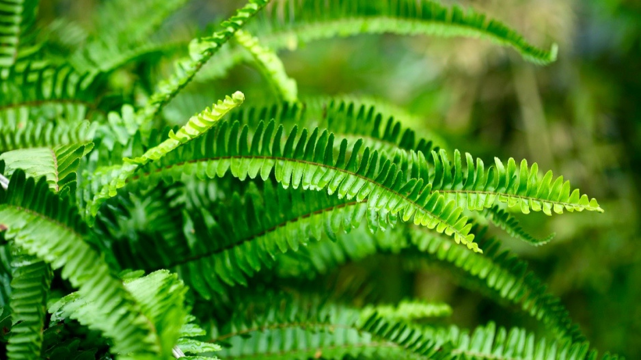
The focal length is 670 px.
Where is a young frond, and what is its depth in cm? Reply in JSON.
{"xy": [269, 66], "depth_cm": 65.8}
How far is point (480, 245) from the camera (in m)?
0.654
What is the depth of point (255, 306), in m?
0.677
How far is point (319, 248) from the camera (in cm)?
75.5
